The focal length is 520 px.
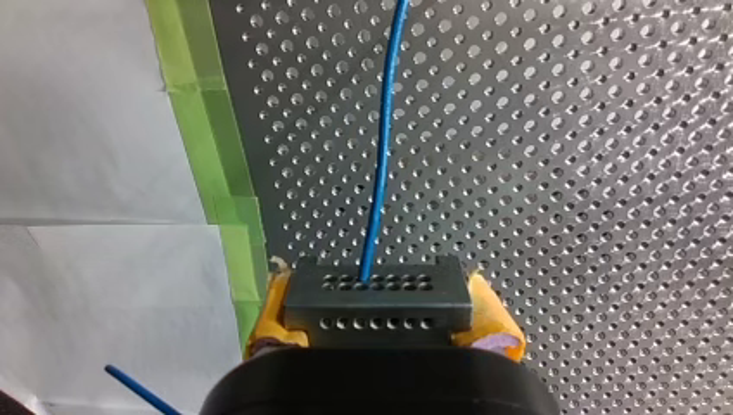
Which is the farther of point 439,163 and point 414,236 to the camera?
point 414,236

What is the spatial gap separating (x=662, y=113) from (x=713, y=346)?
0.748 ft

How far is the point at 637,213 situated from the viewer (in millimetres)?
429

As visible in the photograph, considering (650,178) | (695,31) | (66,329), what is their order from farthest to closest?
(66,329), (650,178), (695,31)

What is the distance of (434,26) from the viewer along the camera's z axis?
38.2 centimetres

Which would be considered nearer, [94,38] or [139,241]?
[94,38]

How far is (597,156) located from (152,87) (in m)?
0.36

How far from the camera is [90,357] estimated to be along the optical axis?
58.0cm

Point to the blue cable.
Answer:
(381,156)

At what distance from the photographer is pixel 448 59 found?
1.281 ft

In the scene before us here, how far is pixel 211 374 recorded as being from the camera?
55.5 cm

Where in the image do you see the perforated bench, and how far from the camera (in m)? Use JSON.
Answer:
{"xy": [560, 173], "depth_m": 0.420}

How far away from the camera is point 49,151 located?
464 mm

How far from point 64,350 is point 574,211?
0.55 meters

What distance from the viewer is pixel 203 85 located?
0.42 meters

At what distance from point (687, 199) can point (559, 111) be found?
0.13 m

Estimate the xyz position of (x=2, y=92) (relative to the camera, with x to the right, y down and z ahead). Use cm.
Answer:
(-31.3, -11.1, 44.5)

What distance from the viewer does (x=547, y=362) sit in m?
0.50

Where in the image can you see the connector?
[377,287]

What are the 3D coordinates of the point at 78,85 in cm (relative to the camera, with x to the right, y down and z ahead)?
(-24.0, -11.3, 43.3)
